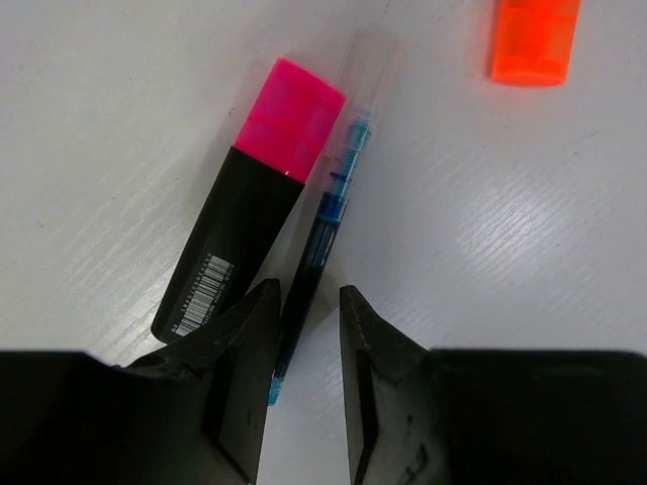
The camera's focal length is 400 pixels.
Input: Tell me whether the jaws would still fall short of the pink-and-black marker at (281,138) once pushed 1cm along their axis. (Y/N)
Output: Y
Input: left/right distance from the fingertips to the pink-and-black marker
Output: It's 0.7cm left.
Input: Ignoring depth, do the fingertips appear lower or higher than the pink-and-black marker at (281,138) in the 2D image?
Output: In the 2D image, the fingertips appear lower than the pink-and-black marker at (281,138).
